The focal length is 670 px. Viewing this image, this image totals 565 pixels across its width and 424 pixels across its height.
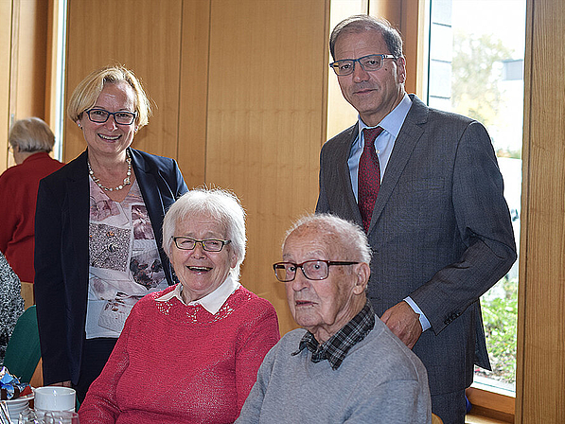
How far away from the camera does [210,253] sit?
218cm

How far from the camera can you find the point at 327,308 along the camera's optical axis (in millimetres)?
1642

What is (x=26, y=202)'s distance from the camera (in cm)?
435

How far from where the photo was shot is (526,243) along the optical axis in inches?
92.0

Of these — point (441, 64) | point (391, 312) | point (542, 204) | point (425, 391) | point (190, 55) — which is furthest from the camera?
point (190, 55)

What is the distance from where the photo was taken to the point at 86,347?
7.92ft

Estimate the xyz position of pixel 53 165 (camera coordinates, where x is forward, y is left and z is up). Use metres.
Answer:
(4.50, 1.54, 0.32)

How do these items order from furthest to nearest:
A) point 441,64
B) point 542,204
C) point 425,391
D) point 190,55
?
point 190,55 → point 441,64 → point 542,204 → point 425,391

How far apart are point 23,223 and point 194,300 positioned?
260cm

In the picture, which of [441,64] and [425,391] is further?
[441,64]

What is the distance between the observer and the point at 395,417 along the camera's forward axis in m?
1.43

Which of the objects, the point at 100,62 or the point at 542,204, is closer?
the point at 542,204

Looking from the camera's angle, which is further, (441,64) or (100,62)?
(100,62)

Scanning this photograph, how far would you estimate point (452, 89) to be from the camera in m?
3.13

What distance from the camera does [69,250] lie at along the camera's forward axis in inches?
95.4

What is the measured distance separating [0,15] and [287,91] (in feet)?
11.2

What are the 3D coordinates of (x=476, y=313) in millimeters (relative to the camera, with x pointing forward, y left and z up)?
(2095, -604, -317)

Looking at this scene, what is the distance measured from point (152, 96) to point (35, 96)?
201 cm

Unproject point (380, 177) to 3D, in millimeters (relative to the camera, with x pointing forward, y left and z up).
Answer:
(2056, -301, 106)

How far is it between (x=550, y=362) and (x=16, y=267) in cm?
341

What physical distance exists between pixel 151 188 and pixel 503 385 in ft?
5.72

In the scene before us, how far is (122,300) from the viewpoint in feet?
7.95

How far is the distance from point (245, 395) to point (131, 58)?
3.17m
